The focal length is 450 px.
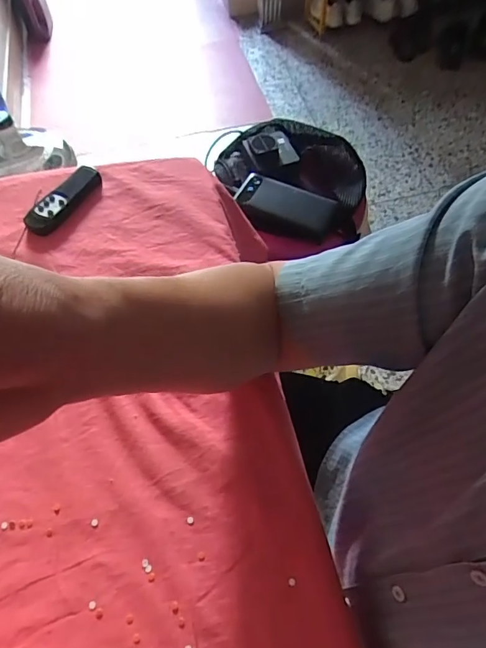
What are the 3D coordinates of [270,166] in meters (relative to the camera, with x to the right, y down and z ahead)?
(0.044, -0.252, 0.722)

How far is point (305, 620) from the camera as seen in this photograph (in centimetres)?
35.1

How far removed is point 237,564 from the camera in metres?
0.364

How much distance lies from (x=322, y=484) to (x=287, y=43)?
2.530 metres

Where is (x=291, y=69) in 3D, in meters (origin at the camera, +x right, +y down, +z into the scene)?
(0.256, -1.334, 2.354)

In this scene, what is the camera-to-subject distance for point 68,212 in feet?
1.846

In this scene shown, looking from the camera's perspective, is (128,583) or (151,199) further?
(151,199)

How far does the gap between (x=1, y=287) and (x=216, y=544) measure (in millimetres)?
307

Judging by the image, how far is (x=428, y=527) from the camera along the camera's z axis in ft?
1.017

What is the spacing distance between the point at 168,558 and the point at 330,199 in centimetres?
54.4

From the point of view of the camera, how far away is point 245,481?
0.401 metres

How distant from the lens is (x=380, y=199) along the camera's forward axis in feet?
5.504

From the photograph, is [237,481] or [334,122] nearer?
[237,481]

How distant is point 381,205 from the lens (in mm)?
1662

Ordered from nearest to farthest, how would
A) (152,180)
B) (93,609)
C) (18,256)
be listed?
(93,609) < (18,256) < (152,180)

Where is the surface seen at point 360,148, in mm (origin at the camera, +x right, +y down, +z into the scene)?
(495, -736, 1889)

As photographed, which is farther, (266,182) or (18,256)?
(266,182)

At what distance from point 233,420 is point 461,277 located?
241mm

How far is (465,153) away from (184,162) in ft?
5.463

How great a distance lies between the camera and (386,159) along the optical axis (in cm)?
183.3

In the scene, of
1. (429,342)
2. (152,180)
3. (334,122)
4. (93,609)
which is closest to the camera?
(429,342)

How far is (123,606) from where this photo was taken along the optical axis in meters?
0.350

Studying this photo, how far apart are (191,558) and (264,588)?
6.3cm
